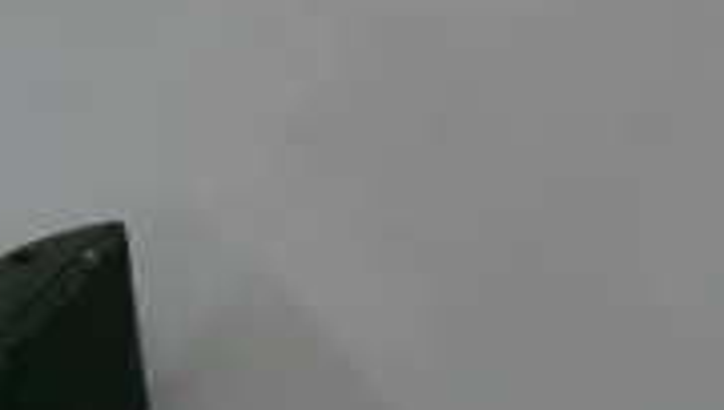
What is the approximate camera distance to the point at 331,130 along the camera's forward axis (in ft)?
0.382

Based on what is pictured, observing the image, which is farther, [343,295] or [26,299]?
[343,295]

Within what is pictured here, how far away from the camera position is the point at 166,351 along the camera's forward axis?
0.344 ft

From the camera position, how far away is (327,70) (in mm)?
121

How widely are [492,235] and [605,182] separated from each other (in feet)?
0.053

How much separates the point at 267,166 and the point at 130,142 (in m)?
0.019

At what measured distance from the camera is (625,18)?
11.9 centimetres

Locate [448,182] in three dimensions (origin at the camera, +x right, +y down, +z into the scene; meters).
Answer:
(0.011, -0.003, 0.111)

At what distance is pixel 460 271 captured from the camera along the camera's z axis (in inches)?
4.14

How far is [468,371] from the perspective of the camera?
99 mm

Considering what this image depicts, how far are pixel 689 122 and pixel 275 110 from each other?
2.16 inches

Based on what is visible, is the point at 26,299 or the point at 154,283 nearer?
the point at 26,299

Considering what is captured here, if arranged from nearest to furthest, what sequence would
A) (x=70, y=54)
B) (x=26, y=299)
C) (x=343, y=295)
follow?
(x=26, y=299) < (x=343, y=295) < (x=70, y=54)

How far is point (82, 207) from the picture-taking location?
0.115m

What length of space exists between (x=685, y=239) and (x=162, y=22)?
78mm

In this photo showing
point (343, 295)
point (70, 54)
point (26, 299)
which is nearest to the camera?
point (26, 299)

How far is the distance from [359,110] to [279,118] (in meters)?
0.011

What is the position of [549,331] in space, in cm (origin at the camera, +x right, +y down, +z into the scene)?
(2.2, 1.5, 10.0)

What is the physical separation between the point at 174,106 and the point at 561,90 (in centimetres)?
5.2

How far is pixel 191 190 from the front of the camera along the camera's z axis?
114mm

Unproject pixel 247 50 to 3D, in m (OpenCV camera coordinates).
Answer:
(-0.015, -0.021, 0.124)

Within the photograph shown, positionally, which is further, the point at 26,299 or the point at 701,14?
the point at 701,14

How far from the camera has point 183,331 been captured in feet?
0.347
